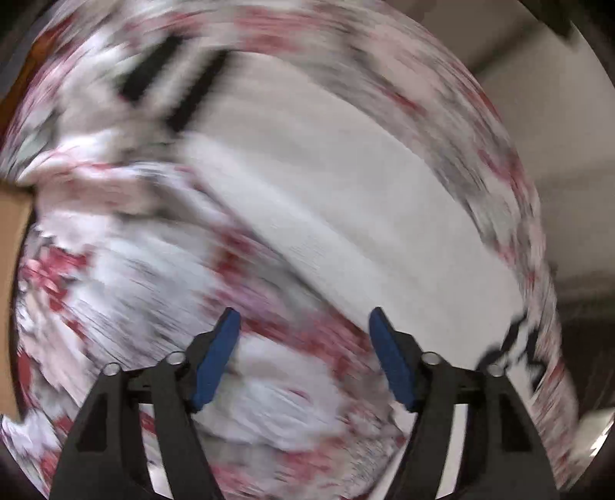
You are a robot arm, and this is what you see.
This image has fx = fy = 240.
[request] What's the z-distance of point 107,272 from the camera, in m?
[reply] 0.088
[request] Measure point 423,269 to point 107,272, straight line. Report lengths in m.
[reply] 0.191
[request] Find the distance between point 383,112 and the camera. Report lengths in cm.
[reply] 13.8
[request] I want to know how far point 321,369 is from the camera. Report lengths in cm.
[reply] 12.5
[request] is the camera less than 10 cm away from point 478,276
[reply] nope
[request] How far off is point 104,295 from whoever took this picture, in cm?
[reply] 8.6
